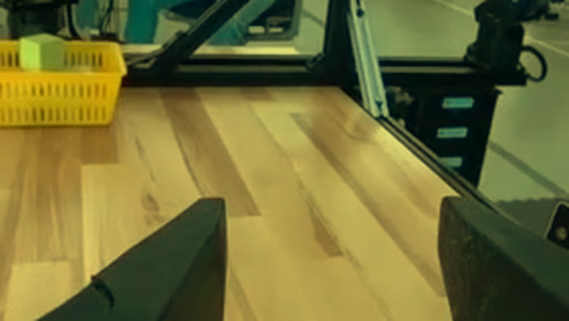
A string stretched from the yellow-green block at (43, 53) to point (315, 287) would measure 368mm.
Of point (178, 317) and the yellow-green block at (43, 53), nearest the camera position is point (178, 317).
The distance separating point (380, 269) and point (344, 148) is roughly 208mm.
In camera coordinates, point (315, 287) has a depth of 431mm.
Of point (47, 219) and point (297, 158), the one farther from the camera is point (297, 158).
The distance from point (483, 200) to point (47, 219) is 355mm.
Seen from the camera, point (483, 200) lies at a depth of 567mm.
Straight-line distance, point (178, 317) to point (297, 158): 543mm.
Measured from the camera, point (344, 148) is 647mm away.
